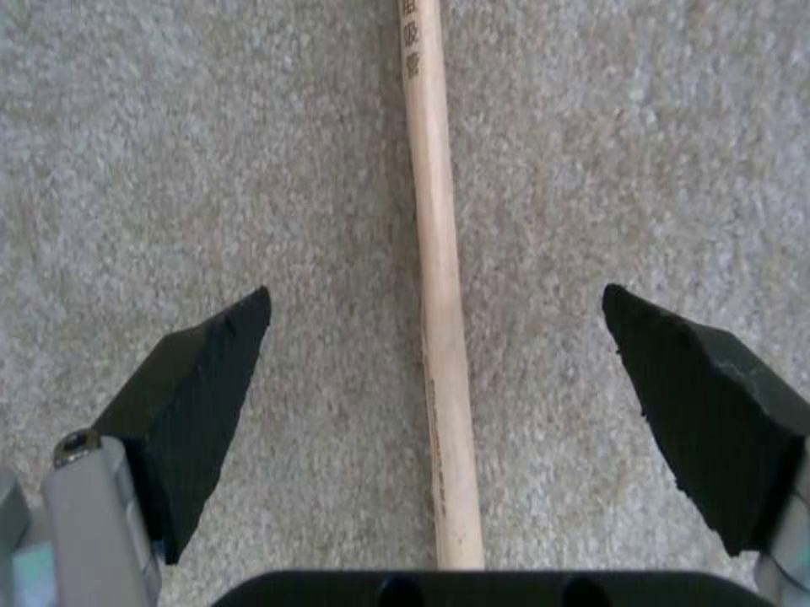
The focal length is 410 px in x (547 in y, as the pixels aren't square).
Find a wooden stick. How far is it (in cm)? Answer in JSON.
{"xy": [460, 546], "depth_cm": 13.7}
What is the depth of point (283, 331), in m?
0.145
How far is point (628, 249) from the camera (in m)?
0.143
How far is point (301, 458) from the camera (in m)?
0.148
